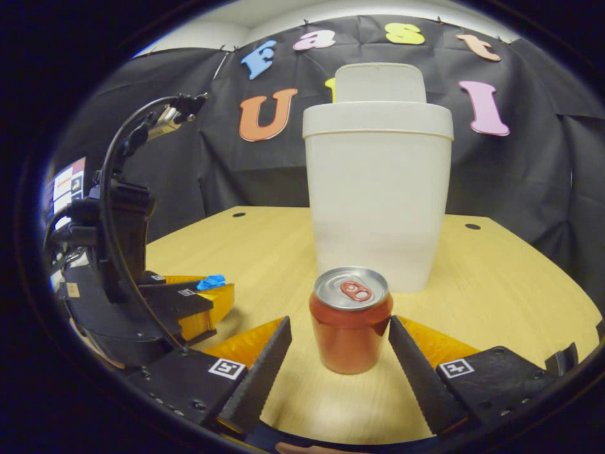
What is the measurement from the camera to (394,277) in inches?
10.55

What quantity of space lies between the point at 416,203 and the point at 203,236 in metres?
0.612

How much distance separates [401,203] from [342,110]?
0.502ft

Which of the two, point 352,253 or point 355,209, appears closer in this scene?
point 355,209

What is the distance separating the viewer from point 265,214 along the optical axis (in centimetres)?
77.1

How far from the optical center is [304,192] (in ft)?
2.704

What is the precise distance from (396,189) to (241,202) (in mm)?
870

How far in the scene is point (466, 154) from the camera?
49.0cm

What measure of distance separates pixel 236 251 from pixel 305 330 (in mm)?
309

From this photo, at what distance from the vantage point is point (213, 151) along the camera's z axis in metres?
0.934

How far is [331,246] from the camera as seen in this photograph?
29.7 centimetres

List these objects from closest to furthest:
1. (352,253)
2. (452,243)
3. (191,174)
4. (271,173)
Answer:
(352,253), (452,243), (271,173), (191,174)

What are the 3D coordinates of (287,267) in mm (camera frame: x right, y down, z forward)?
(-31, 87, 381)

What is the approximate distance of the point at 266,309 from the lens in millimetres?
266

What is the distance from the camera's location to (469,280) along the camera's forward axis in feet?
0.808

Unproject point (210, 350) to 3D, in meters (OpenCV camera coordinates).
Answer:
(-0.061, 0.081, 0.089)

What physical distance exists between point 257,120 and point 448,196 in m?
0.913

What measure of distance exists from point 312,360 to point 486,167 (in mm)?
826

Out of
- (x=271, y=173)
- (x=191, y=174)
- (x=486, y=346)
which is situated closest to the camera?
(x=486, y=346)

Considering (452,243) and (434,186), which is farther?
(452,243)

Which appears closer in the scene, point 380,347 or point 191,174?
point 380,347

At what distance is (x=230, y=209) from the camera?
940 mm

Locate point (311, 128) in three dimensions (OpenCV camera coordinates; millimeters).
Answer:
(6, -145, 235)
